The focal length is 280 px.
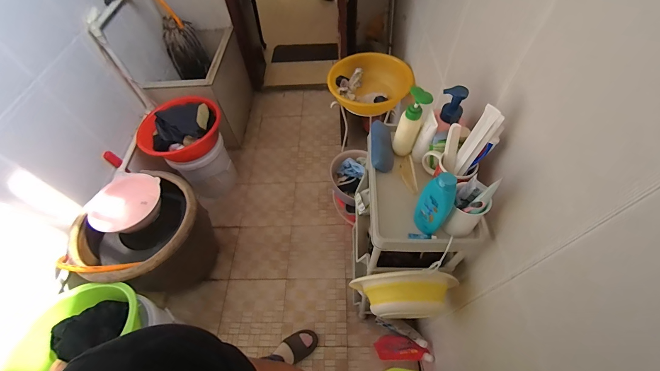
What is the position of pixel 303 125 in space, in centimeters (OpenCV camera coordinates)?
(-19.6, -44.9, 210.7)

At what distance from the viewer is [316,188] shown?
177.8 centimetres

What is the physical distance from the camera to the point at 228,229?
163.3 cm

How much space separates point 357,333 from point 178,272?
3.005ft

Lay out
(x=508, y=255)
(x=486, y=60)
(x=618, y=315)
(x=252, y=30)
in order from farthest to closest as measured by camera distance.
(x=252, y=30) > (x=486, y=60) > (x=508, y=255) > (x=618, y=315)

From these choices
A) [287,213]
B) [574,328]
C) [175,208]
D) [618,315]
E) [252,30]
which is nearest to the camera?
[618,315]

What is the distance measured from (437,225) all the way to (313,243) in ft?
3.546

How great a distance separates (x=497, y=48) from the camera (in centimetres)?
57.9

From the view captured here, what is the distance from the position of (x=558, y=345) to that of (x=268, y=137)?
74.95 inches

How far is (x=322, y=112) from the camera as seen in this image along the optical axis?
2153 mm

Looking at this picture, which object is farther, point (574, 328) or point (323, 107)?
point (323, 107)

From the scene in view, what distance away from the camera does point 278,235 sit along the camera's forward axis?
1.622 metres

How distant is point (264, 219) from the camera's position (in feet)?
5.537

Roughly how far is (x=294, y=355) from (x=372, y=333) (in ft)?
1.194

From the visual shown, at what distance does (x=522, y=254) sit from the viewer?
516 mm

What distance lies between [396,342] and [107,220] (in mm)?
1336

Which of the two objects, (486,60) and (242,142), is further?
(242,142)

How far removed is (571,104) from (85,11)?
5.542 feet

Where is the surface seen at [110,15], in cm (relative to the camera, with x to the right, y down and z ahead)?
(-101.8, -78.9, 130.9)

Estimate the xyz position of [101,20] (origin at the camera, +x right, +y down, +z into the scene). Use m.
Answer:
(-1.014, -0.735, 1.255)

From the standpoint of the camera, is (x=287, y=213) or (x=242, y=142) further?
(x=242, y=142)

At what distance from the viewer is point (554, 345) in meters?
0.470

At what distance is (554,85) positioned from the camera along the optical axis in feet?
1.426
